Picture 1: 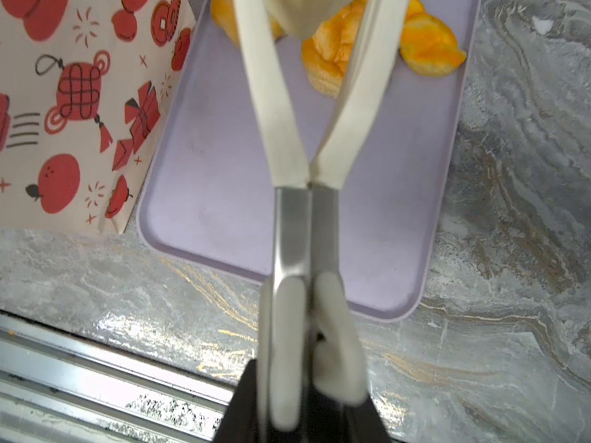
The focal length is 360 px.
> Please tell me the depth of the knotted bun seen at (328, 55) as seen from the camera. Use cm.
30.9
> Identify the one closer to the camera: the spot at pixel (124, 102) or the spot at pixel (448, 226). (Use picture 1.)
spot at pixel (124, 102)
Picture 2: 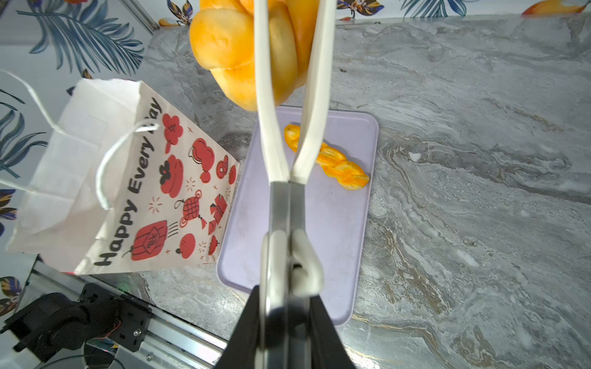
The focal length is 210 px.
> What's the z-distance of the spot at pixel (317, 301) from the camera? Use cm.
7.7
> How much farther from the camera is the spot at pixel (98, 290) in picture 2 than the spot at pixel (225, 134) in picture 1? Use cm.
13.5
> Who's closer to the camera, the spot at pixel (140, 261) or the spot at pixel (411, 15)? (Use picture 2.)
spot at pixel (140, 261)
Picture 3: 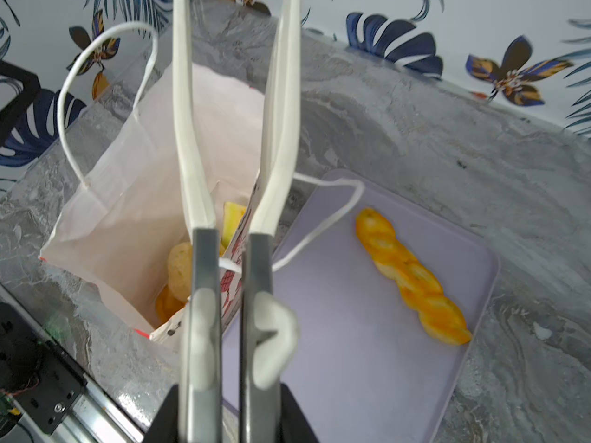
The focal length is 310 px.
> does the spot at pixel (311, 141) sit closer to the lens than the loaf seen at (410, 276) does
no
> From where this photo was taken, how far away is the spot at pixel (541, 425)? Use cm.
43.7
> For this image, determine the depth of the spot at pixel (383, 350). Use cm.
45.1
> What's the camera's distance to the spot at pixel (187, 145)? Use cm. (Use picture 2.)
31.9
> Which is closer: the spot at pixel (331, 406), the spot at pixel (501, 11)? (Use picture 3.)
spot at pixel (331, 406)
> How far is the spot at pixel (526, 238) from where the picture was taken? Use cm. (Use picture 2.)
32.8
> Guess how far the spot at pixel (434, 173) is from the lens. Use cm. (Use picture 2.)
38.4
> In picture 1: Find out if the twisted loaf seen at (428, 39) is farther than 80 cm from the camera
no
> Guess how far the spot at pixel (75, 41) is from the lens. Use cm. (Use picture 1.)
20.9
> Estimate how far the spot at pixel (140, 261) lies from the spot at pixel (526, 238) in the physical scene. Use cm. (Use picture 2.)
56.8
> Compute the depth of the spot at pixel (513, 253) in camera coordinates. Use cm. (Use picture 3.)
52.3
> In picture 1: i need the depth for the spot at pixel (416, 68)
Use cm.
33.6
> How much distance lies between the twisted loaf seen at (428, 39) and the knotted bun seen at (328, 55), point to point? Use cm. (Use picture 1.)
10.0
